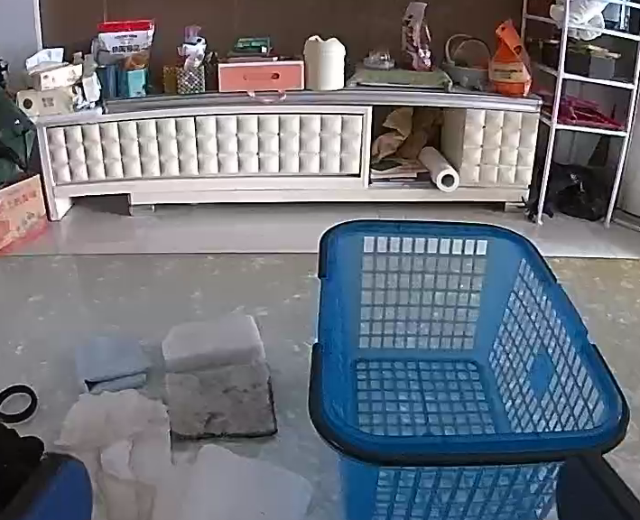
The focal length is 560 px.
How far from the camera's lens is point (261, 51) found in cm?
163.2

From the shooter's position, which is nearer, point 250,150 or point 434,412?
point 434,412

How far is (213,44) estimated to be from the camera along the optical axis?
1832 mm

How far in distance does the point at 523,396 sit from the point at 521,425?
2.3 cm

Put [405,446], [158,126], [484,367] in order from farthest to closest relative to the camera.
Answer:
[158,126], [484,367], [405,446]

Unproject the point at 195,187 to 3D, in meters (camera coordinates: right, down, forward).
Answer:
(-0.412, -0.243, 1.796)

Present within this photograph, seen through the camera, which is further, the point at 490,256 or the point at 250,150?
the point at 250,150

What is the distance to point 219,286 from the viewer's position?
0.638m

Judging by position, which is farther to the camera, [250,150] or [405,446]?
[250,150]

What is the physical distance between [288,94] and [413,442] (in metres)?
1.538

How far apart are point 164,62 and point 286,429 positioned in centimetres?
166.7

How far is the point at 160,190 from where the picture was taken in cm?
179.7

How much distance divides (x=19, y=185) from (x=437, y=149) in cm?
149.9

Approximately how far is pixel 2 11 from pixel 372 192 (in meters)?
1.608

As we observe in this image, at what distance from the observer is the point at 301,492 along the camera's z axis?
0.353 metres

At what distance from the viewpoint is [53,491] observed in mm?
86

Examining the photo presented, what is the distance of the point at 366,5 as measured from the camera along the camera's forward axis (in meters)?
1.822

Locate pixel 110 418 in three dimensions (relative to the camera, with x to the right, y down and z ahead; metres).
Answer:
(-0.171, 0.127, 0.415)

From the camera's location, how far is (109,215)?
183.6 cm

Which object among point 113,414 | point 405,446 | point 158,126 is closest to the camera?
point 405,446

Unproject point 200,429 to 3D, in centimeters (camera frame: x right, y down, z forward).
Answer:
(-9.6, 13.5, 42.4)

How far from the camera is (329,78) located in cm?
163.9

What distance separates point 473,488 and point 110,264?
553 mm
